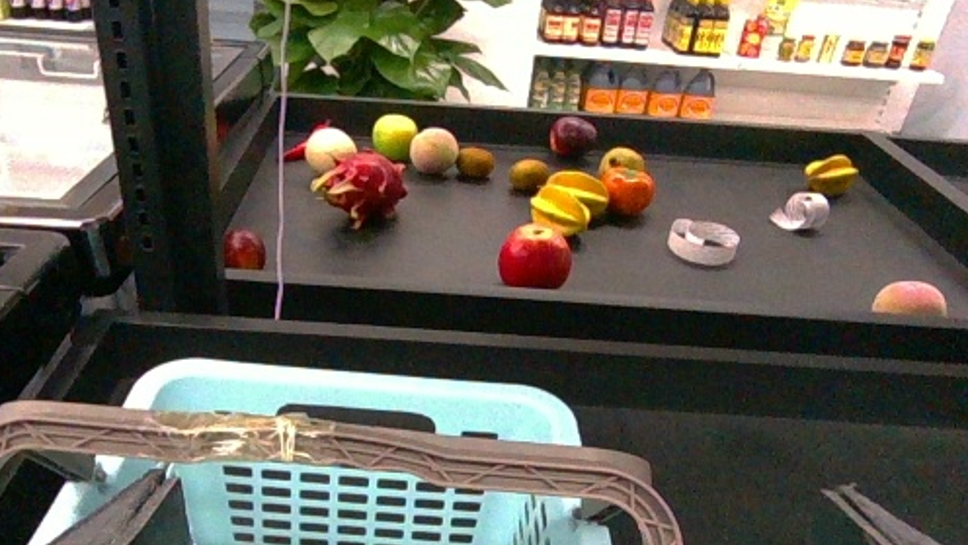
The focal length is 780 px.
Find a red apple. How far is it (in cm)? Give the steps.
Pixel: (533, 258)
Opposite edges: (500, 255), (570, 255)
Apparent size = 570 - 500 = 70 px
True size: about 9.2 cm
Distance from the camera = focal length * true size / apparent size = 780 * 9.2 / 70 = 102.5 cm
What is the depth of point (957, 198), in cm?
129.3
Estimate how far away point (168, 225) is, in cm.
77.2
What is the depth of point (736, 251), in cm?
120.7
